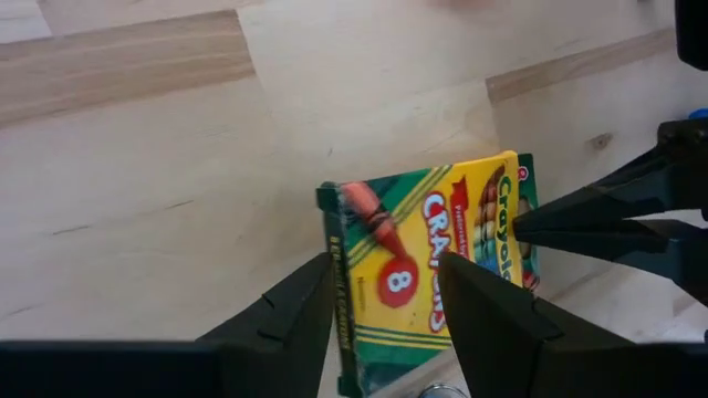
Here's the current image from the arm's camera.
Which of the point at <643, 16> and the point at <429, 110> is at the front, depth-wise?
The point at <429, 110>.

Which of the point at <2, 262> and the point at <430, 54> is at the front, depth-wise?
The point at <2, 262>.

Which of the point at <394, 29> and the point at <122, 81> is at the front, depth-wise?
The point at <122, 81>.

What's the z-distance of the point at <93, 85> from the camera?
10.6 centimetres.

